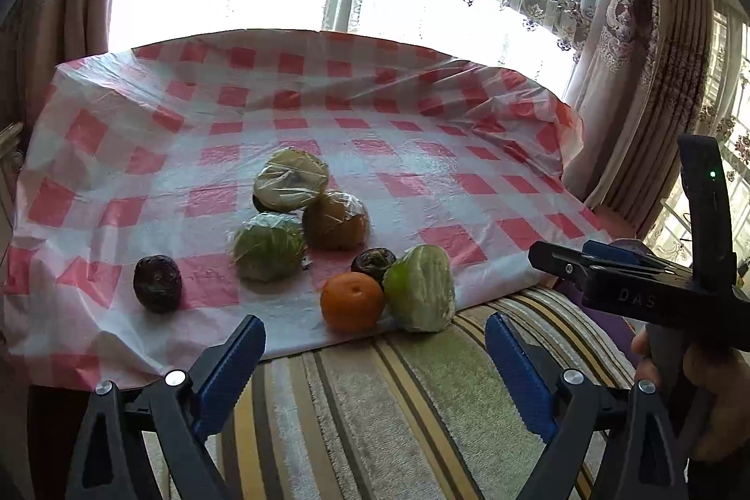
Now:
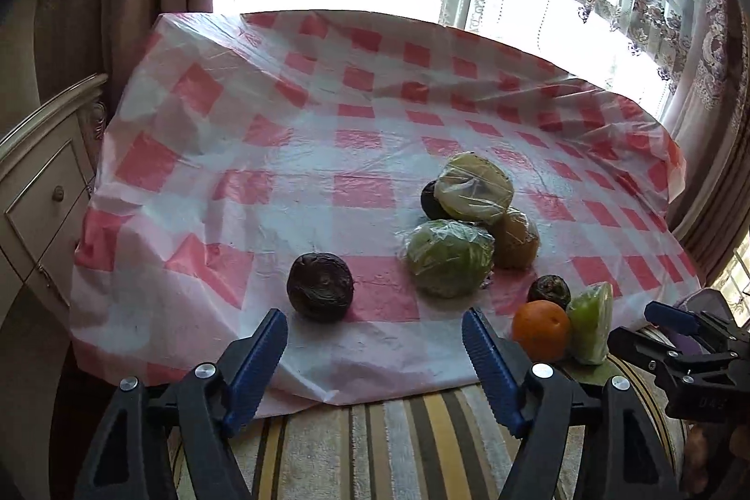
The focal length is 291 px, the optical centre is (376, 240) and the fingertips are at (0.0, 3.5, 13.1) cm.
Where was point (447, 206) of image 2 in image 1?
[263, 200]
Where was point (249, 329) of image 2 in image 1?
[109, 323]
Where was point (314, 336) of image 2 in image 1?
[156, 324]
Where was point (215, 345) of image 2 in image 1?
[87, 337]
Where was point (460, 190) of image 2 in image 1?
[275, 183]
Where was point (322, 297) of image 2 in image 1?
[155, 290]
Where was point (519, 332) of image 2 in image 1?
[325, 305]
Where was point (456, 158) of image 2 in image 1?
[274, 155]
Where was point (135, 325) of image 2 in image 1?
[42, 332]
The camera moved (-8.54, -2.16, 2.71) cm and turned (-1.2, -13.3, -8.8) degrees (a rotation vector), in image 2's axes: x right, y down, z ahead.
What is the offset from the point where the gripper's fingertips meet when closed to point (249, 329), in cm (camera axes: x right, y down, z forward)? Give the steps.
Match in image 1: (109, 323)
Lens distortion: too large to triangulate
Estimated depth ≈ 14.3 cm
Right of the camera ≈ -7.0 cm
Down from the camera ≈ 4.9 cm
From the fingertips = (right, down, depth) - fingertips = (-7.0, 4.9, 14.3) - (0.0, 3.5, 13.1) = (-7.0, 1.4, 1.2) cm
Between the fingers? no
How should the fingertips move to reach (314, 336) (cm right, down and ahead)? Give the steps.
Match in image 1: (156, 324)
Lens distortion: too large to triangulate
Estimated depth ≈ 16.0 cm
Right of the camera ≈ -3.6 cm
Down from the camera ≈ 5.6 cm
From the fingertips = (right, down, depth) - fingertips = (-3.6, 5.6, 16.0) - (0.0, 3.5, 13.1) = (-3.6, 2.1, 2.9) cm
Between the fingers? no
